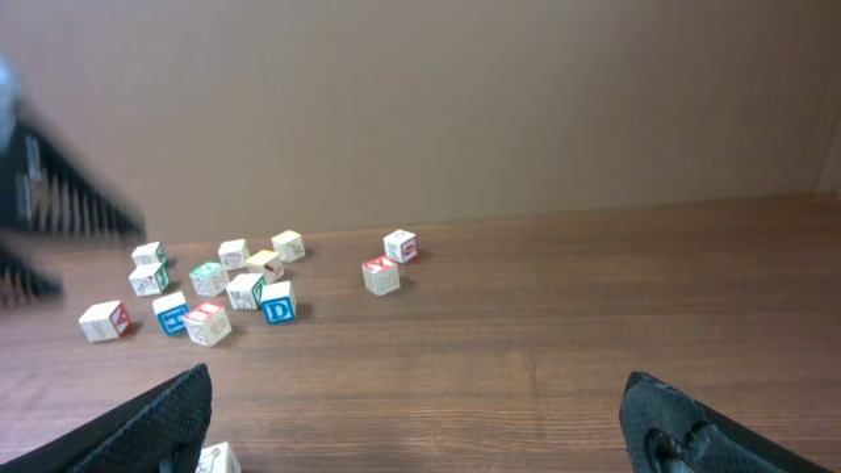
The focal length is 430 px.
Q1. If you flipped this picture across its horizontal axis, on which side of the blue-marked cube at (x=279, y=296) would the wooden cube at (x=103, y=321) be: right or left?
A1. Left

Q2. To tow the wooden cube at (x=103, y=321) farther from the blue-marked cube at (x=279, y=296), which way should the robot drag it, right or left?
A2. Left

